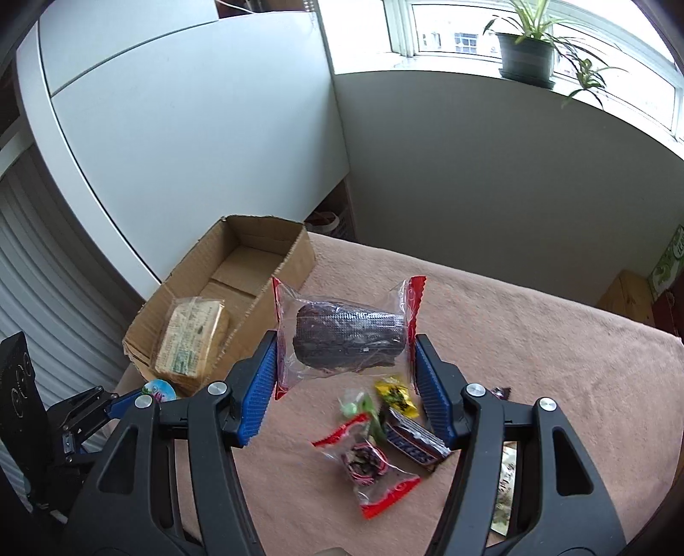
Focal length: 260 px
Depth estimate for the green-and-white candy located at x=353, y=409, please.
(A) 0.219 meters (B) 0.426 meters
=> A
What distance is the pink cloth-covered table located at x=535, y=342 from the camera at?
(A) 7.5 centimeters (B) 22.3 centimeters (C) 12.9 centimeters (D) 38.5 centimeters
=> B
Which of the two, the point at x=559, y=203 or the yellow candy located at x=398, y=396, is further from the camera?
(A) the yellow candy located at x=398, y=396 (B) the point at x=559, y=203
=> B
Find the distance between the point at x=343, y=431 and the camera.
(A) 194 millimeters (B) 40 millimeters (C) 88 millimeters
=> A
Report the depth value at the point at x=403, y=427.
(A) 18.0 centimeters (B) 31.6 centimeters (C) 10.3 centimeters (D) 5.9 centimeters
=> A
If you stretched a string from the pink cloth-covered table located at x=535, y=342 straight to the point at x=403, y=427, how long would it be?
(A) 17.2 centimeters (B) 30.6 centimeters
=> A
